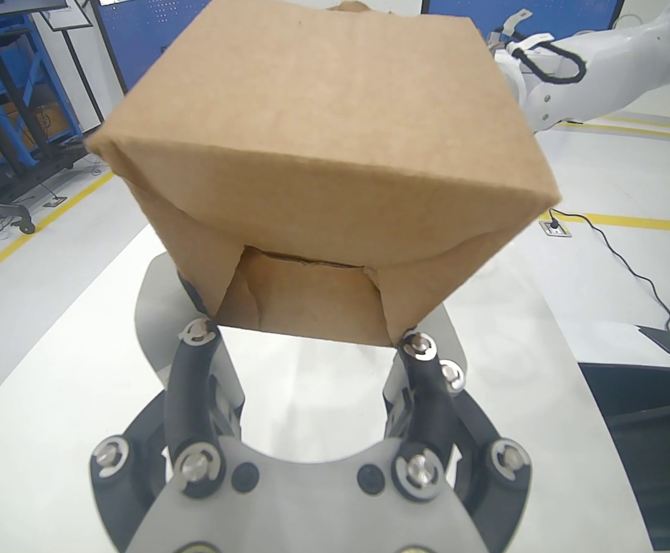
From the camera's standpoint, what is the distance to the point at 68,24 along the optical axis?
1.769 meters

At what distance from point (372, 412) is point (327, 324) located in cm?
19.9

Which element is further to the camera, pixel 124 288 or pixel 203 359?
pixel 124 288

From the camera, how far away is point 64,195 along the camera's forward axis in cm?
175.1

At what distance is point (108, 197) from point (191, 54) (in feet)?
7.367

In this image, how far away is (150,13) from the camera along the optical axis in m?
2.313

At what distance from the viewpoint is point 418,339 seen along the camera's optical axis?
0.330ft

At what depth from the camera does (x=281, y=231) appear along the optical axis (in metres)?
0.062

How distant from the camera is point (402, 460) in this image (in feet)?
0.200

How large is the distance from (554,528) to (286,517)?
27.7 centimetres

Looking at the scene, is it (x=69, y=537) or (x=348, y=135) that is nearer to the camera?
(x=348, y=135)

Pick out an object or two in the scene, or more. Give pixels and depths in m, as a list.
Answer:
- carton [327,175]: 0.049 m

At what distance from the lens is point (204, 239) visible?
7.0 centimetres

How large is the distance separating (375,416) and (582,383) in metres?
0.219

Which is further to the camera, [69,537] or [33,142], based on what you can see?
[33,142]

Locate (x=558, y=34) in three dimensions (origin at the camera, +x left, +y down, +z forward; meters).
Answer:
(-1.769, -1.900, 2.217)

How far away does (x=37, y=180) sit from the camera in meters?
1.671

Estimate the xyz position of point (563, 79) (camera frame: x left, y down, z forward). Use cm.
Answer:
(-18.8, -16.1, 23.6)
